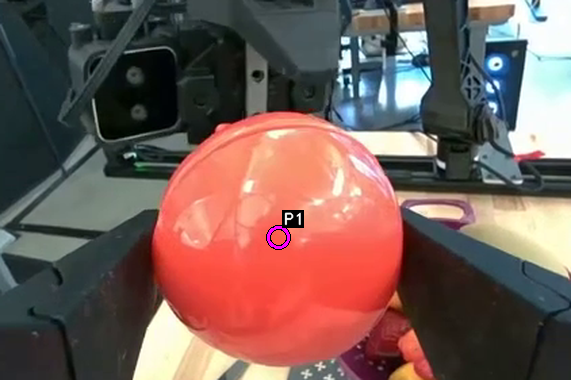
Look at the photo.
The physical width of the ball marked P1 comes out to 5.1 cm.
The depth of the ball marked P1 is 8.2 cm.
